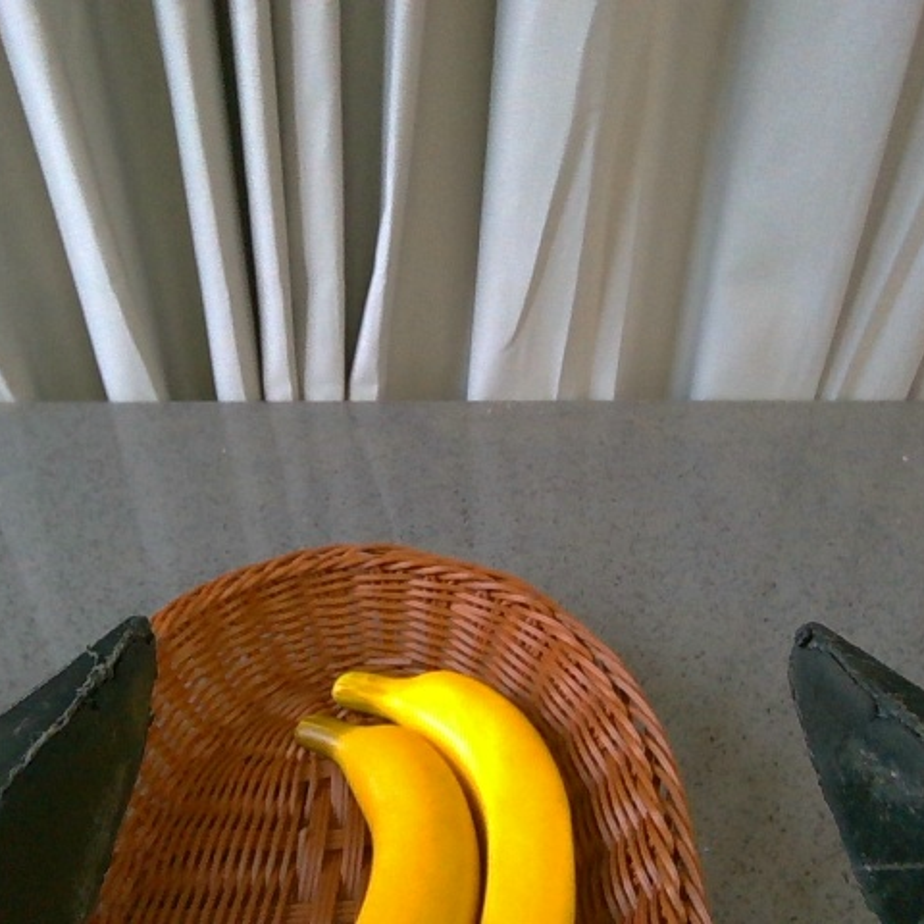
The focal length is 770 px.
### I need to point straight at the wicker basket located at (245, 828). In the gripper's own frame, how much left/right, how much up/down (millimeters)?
78 millimeters left, then 223 millimeters down.

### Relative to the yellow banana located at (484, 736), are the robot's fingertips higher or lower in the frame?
Higher.

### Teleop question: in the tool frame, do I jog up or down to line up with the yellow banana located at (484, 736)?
Down.

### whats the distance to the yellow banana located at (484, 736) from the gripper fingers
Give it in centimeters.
About 23.4 centimeters.

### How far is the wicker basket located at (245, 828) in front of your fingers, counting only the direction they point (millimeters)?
About 128 millimeters.

